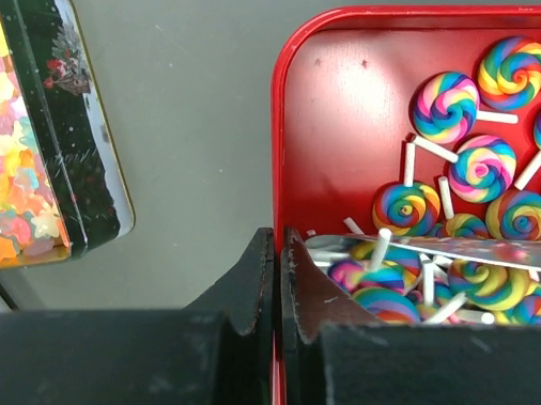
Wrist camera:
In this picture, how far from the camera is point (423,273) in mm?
Approx. 166 millimetres
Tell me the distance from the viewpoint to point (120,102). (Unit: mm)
Approx. 279 millimetres
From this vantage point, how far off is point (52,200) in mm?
Approx. 248 millimetres
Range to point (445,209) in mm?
Approx. 168 millimetres
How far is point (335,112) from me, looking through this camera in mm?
Approx. 161 millimetres
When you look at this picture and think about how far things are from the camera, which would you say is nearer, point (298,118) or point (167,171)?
Point (298,118)
